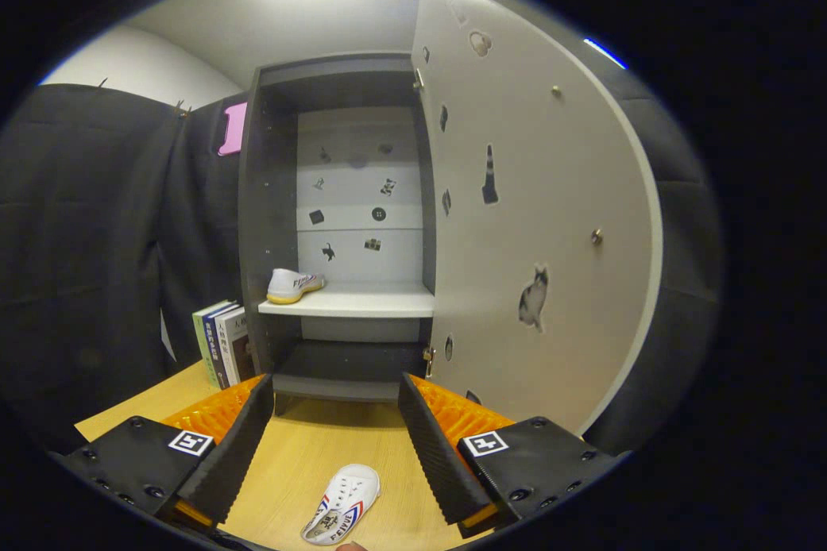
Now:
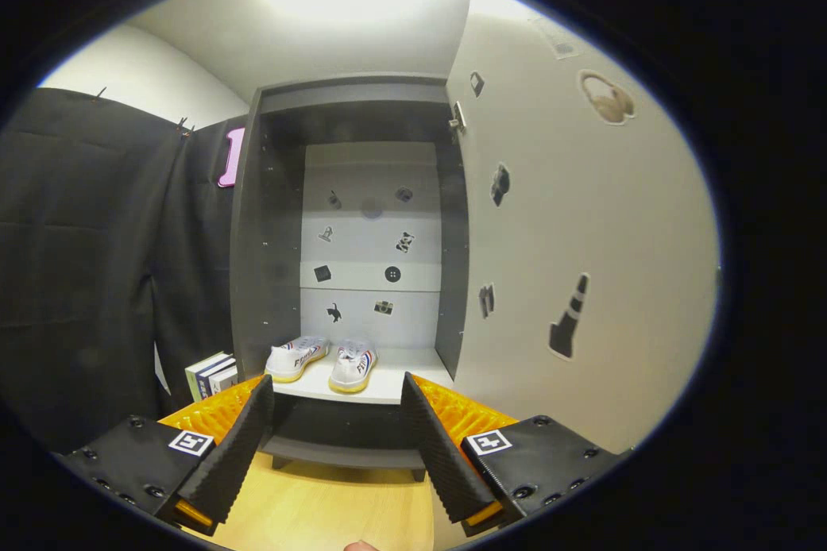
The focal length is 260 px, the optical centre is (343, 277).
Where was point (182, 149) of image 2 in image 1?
[181, 127]
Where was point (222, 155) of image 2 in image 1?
[221, 129]
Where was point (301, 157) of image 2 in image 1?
[294, 123]
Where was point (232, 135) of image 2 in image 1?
[229, 111]
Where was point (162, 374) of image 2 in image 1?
[167, 339]
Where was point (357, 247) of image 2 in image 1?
[346, 193]
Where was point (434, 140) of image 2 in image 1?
[410, 105]
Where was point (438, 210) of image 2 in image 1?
[416, 160]
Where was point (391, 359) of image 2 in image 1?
[381, 289]
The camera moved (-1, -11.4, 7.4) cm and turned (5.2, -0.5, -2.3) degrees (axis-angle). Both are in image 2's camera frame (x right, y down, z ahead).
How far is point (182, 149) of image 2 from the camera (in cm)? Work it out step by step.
In image 1: (181, 127)
Lens distortion: too large to triangulate
Estimated depth: about 90.5 cm
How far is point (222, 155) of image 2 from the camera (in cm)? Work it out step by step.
In image 1: (221, 129)
Lens distortion: too large to triangulate
Estimated depth: about 84.4 cm
